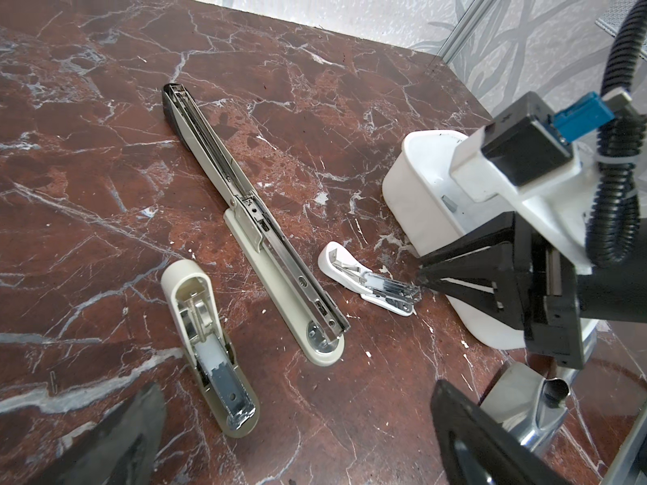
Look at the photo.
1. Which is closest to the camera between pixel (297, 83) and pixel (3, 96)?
Pixel (3, 96)
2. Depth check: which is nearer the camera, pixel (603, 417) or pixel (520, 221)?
Pixel (520, 221)
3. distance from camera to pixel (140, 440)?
7.7 centimeters
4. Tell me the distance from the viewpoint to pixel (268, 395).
19.3 centimeters
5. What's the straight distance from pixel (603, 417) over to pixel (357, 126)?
43.4 centimeters
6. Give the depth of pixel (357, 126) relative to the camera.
41.6 centimeters
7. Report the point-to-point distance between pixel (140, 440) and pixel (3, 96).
30.9 centimeters
